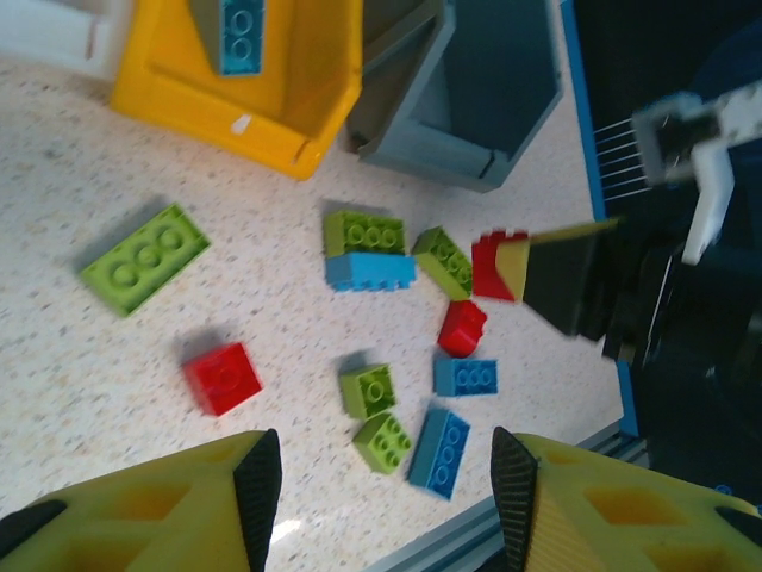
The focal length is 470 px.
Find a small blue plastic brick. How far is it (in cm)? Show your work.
Pixel: (437, 458)
Edges: (428, 490), (451, 412)
Size in the image = sqrt((451 - 428)^2 + (490 - 412)^2) = 81 px
Actual size: about 6.2 cm
Distance from the camera = focal length * actual size / size in the image = 470 * 6.2 / 81 = 36.0 cm
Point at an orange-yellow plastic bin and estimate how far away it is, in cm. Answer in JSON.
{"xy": [318, 64], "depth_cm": 30.2}
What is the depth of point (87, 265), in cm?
23.9
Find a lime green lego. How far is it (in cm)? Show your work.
Pixel: (131, 273)
Edges: (101, 297), (189, 220)
Size in the image = sqrt((189 - 101)^2 + (297 - 220)^2) = 117 px
Actual size: about 6.3 cm
Distance from the camera = focal length * actual size / size in the image = 470 * 6.3 / 117 = 25.3 cm
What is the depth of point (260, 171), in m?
0.316
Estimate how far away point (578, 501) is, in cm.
6.3
